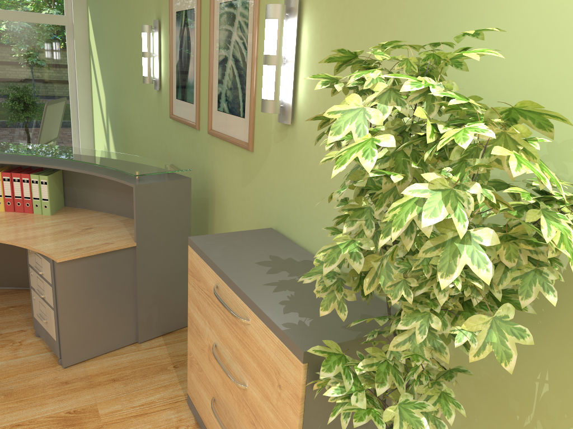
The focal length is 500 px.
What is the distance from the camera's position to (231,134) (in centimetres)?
307

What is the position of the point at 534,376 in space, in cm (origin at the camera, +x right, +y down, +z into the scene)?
(68, 45, 137)

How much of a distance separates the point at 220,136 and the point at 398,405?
7.63ft

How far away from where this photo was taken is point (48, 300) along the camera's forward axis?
115 inches

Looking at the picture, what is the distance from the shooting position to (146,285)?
125 inches

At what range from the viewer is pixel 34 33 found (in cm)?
741

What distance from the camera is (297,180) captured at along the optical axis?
2410 millimetres

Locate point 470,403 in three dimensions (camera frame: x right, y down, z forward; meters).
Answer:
(0.58, 0.60, 1.58)

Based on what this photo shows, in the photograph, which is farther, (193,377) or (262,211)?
(262,211)

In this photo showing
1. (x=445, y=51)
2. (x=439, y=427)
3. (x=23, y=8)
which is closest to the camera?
(x=439, y=427)

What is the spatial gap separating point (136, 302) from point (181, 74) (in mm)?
1778

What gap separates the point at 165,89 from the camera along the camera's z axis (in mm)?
4254

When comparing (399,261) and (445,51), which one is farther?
(445,51)

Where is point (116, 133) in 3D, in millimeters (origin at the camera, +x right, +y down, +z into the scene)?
(-2182, -1035, 6354)

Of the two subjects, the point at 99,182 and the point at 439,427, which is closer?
the point at 439,427

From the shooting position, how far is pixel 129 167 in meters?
3.13

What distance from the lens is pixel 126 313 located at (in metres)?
3.15

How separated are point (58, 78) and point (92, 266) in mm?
5915

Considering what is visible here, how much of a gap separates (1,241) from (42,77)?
5574mm

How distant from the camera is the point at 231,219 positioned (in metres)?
3.19

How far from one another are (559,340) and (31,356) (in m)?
2.93

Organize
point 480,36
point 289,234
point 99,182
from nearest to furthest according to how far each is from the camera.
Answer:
point 480,36
point 289,234
point 99,182

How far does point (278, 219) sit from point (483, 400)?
1.38m
